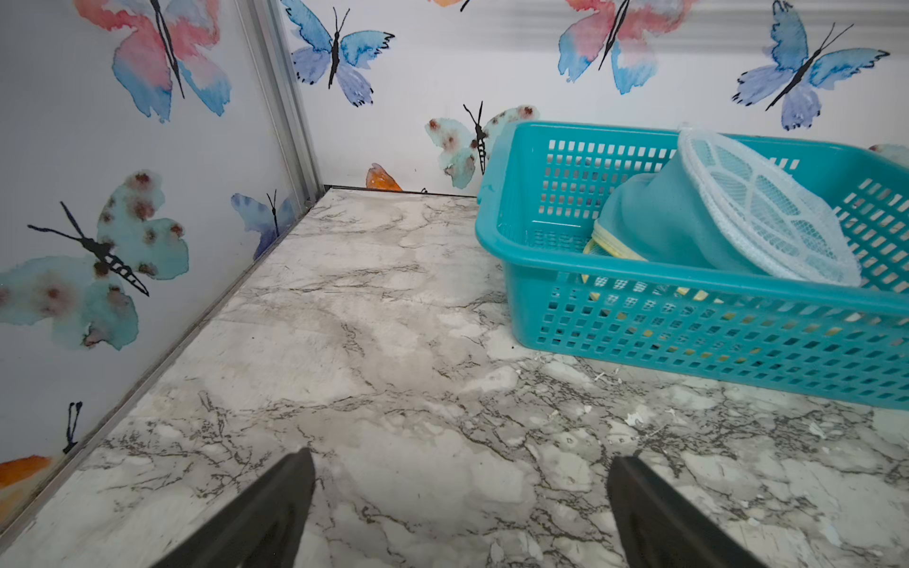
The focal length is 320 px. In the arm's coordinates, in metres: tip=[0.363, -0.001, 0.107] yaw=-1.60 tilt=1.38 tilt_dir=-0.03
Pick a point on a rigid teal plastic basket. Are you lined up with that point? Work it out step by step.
Rigid teal plastic basket: at (806, 338)
Going straight down, the gripper lands: below the picture
Offset right in the picture ≈ 0.195 m
Offset up in the picture ≈ 0.080 m
Picture right, in the arm's axes = (cos(yaw), sin(yaw)) = (cos(-1.60), sin(-1.60)) = (-0.029, -1.000)
Picture up, in the arm's axes = (-sin(yaw), cos(yaw)) = (1.000, -0.029)
Move = offset right · picture right + offset up · picture up = 0.195 · (-0.029, -1.000) + 0.080 · (1.000, -0.029) = (0.074, -0.197) m
New position = tip + move = (0.363, -0.001) + (0.074, -0.197) = (0.437, -0.198) m
Length of the move = √(0.074² + (-0.197)²) = 0.210 m
Lined up (within 0.02 m)? 0.210 ≥ 0.02, so no
